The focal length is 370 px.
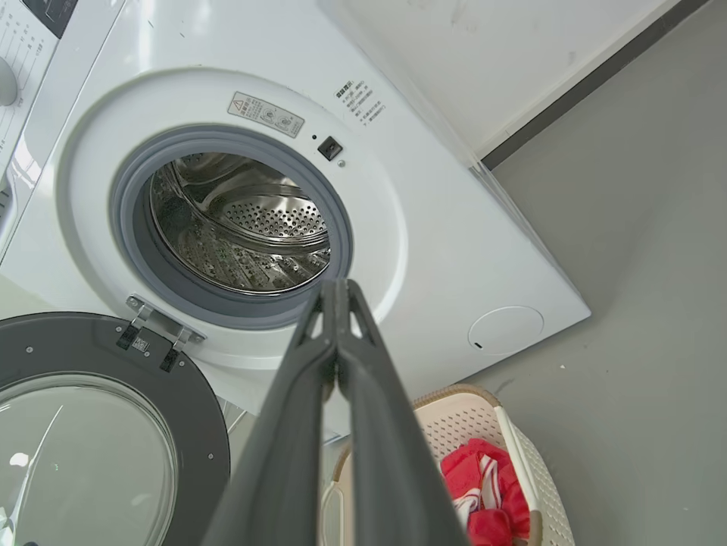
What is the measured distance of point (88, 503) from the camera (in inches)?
17.80

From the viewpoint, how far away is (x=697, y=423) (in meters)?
0.461

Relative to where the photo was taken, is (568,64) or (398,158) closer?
(398,158)

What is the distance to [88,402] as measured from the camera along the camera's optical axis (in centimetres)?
48.0

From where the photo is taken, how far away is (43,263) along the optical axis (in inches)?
20.38

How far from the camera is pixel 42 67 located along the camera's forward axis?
361 mm

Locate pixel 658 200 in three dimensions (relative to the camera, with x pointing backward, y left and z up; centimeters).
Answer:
(-66.2, -49.5, 12.2)

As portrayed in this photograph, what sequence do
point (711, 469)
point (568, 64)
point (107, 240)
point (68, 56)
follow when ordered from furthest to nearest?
1. point (568, 64)
2. point (107, 240)
3. point (711, 469)
4. point (68, 56)

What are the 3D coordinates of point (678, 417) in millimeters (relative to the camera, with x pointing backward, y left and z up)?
(-477, -383, -176)

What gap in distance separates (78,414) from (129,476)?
11.3 cm

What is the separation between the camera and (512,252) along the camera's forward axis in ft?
1.692

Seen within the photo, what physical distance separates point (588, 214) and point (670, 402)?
0.378 metres

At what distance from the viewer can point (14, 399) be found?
42.7cm

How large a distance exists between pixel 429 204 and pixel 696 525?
452 mm

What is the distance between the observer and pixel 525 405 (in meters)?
0.622

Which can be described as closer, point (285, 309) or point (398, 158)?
point (398, 158)

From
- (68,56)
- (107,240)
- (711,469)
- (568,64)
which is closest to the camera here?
(68,56)

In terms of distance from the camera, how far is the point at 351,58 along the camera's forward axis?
36.2cm

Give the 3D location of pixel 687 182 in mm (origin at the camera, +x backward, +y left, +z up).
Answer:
(-641, -528, 148)

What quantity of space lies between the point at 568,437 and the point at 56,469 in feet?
2.267

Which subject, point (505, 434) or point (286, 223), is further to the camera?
point (286, 223)

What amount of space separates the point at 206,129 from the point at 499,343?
1.749ft

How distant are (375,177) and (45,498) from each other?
1.886 feet
